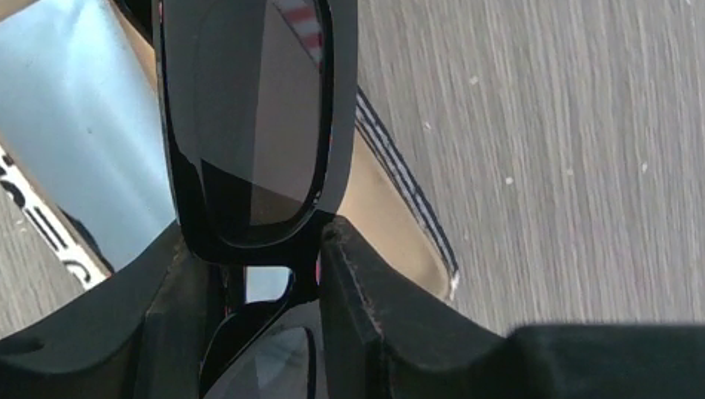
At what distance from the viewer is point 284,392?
5.43 inches

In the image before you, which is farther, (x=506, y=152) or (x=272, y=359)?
(x=506, y=152)

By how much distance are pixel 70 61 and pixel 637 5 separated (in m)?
0.215

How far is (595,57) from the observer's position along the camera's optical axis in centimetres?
26.1

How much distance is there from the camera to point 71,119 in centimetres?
18.0

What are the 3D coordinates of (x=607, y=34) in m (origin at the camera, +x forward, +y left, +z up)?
(0.261, -0.099, 0.065)

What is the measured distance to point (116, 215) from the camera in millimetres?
187

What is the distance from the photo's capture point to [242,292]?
0.403 feet

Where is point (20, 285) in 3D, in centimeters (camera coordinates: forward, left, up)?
(20.6, 11.2, -2.9)

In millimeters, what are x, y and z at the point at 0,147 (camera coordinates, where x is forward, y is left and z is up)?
(149, 87, 13)

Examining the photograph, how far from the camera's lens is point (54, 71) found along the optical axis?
0.176m

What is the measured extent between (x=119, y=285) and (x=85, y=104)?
0.106 metres

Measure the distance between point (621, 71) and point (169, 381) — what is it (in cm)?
23.8

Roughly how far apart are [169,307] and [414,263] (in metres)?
0.121

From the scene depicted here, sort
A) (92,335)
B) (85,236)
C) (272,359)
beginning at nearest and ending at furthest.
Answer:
1. (92,335)
2. (272,359)
3. (85,236)

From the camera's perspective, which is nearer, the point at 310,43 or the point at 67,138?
the point at 310,43

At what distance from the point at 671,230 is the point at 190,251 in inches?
9.61

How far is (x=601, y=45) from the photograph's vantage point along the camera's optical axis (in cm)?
26.1

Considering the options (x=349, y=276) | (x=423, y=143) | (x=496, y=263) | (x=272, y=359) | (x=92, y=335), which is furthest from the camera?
(x=496, y=263)

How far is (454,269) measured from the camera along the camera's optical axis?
20.2 cm

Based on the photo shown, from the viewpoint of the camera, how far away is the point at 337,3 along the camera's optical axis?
11.3 centimetres

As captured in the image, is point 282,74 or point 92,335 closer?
point 92,335

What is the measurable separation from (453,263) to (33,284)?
0.138 m
